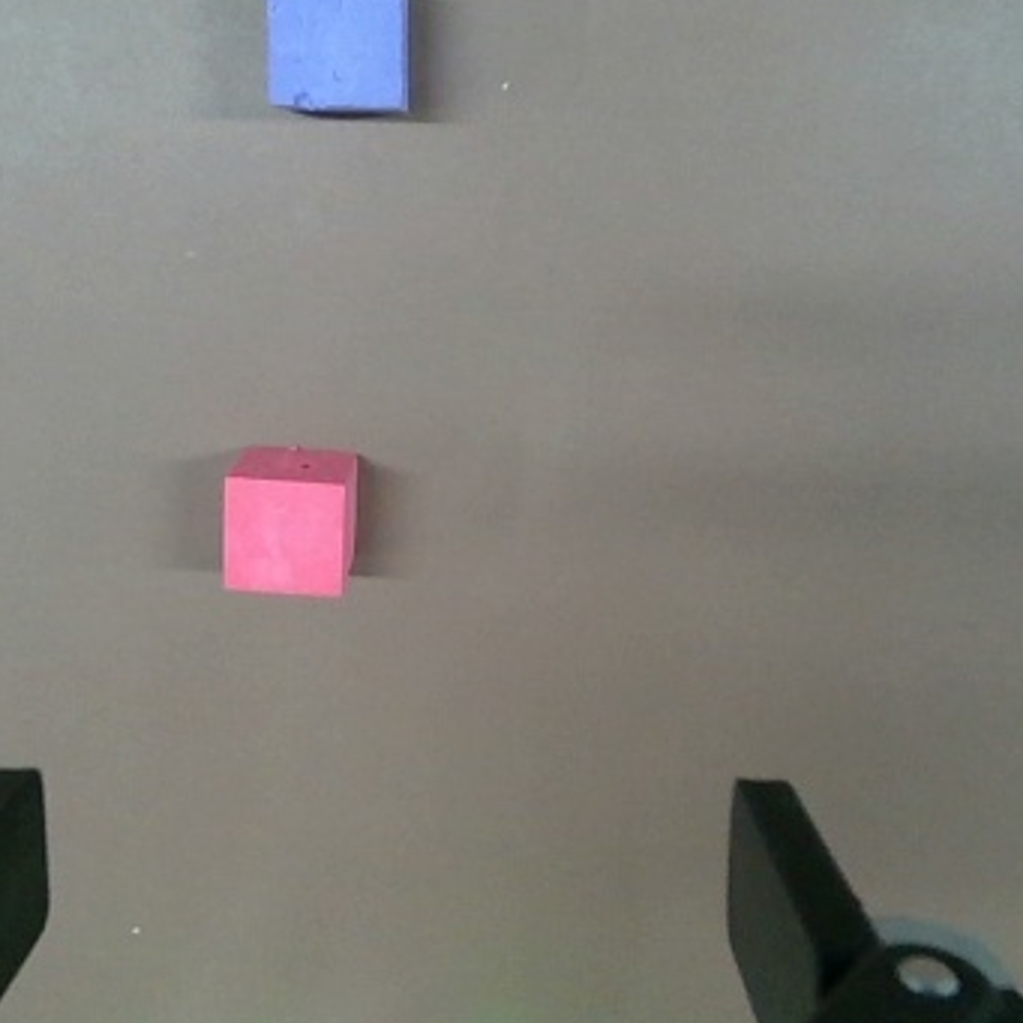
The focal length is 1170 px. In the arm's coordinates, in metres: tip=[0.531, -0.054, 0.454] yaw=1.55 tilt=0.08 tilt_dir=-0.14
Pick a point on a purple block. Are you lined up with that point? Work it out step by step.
Purple block: at (340, 40)
Going straight down, the gripper lands at: (451, 376)
Offset right in the image ~ -0.046 m
Offset up in the image ~ 0.163 m
Image right, in the arm's axes = (cos(yaw), sin(yaw)) = (cos(1.55), sin(1.55)) = (0.021, 1.000)
Image up, in the arm's axes = (-sin(yaw), cos(yaw)) = (-1.000, 0.021)
Move = offset right * image right + offset up * image up = -0.046 * (0.021, 1.000) + 0.163 * (-1.000, 0.021) = (-0.164, -0.043) m
New position = tip + move = (0.531, -0.054) + (-0.164, -0.043) = (0.367, -0.097) m
Length of the move = sqrt((-0.164)**2 + (-0.043)**2) = 0.170 m
Lined up (within 0.02 m)? 0.170 >= 0.02, so no
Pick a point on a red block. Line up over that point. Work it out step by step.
Red block: at (295, 526)
Going straight down, the gripper lands at: (451, 376)
Offset right in the image ~ -0.078 m
Offset up in the image ~ -0.067 m
Image right, in the arm's axes = (cos(yaw), sin(yaw)) = (cos(1.55), sin(1.55)) = (0.021, 1.000)
Image up, in the arm's axes = (-sin(yaw), cos(yaw)) = (-1.000, 0.021)
Move = offset right * image right + offset up * image up = -0.078 * (0.021, 1.000) + (-0.067) * (-1.000, 0.021) = (0.065, -0.079) m
New position = tip + move = (0.531, -0.054) + (0.065, -0.079) = (0.596, -0.133) m
Length of the move = sqrt(0.065**2 + (-0.079)**2) = 0.102 m
Already lined up (within 0.02 m)? 0.102 >= 0.02, so no
